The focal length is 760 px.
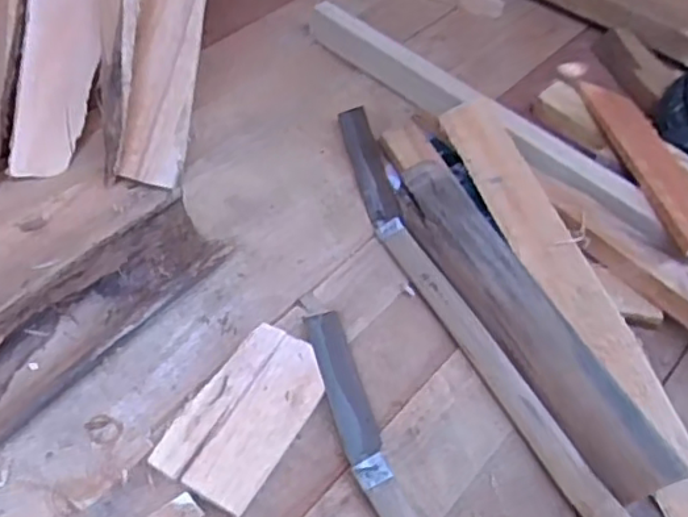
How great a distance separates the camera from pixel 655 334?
798 mm

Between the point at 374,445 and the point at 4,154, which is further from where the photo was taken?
the point at 4,154

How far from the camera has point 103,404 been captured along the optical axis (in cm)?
70.3

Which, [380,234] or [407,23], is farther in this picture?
[407,23]

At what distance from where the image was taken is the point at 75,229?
2.802ft

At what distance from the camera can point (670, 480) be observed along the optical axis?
0.653 meters

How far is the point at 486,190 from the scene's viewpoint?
2.890ft

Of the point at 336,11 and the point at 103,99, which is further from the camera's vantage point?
the point at 336,11

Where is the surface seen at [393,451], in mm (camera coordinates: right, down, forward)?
(46, 176, 685)

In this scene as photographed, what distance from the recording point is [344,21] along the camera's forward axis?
1088 millimetres

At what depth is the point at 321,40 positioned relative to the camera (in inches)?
44.13

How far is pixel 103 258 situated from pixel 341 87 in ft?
1.478

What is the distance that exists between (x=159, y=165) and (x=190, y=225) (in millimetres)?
108

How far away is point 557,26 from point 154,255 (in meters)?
0.747

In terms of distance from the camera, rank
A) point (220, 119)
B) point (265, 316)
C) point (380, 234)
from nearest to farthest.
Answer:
point (265, 316), point (380, 234), point (220, 119)

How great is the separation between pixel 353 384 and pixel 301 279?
0.148 meters

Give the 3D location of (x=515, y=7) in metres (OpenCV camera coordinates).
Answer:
(0.270, -0.396, 1.205)

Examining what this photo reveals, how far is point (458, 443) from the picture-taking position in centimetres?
69.9

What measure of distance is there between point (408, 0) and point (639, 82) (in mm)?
384

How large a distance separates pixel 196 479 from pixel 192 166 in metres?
0.414

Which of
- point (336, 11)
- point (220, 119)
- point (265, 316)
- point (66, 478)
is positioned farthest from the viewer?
point (336, 11)

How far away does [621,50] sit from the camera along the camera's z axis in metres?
1.133

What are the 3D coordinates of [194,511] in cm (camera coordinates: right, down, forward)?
(-12.6, 21.3, 63.5)
